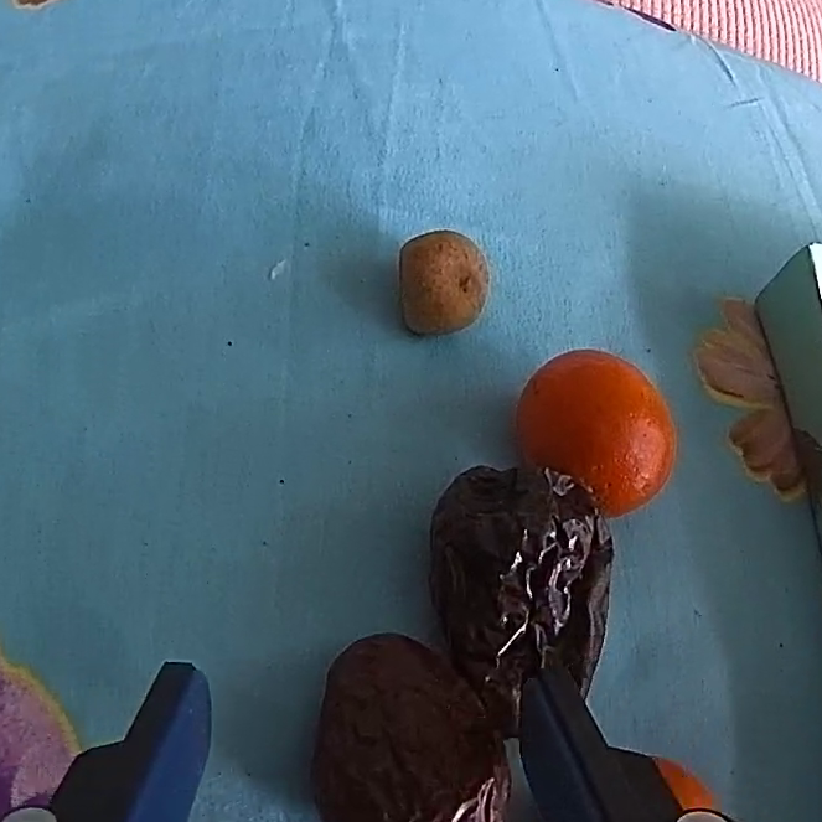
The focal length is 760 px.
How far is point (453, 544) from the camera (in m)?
0.15
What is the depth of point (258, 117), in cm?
20.8
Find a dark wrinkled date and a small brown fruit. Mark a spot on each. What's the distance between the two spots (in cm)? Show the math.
Dark wrinkled date: at (409, 774), depth ≈ 12.2 cm
Small brown fruit: at (444, 269), depth ≈ 17.7 cm
Gap in the image plane ≈ 10.1 cm
Depth gap = 17.7 - 12.2 = 5.5 cm
Total distance = sqrt(gap in the image plane^2 + depth gap^2) = sqrt(10.1^2 + 5.5^2) = 11.5 cm
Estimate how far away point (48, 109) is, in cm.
19.5
